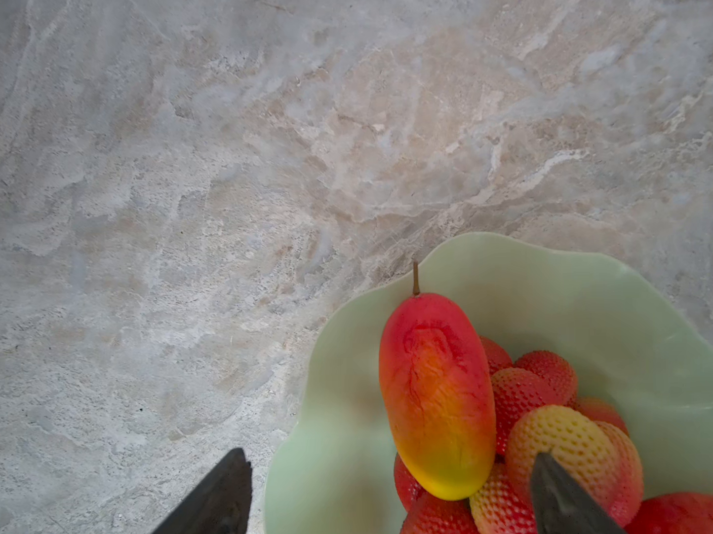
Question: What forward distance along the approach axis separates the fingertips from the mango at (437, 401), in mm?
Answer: Approximately 27 millimeters.

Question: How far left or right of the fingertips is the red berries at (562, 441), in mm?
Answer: 55 millimeters right.

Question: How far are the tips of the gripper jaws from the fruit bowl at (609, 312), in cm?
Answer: Approximately 13.3 centimeters.

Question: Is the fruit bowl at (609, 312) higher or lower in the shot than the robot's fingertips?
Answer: Higher.

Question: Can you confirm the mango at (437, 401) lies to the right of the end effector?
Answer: Yes.

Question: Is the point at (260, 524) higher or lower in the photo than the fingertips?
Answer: Lower.

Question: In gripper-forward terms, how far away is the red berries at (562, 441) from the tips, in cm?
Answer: Approximately 1.8 centimeters.

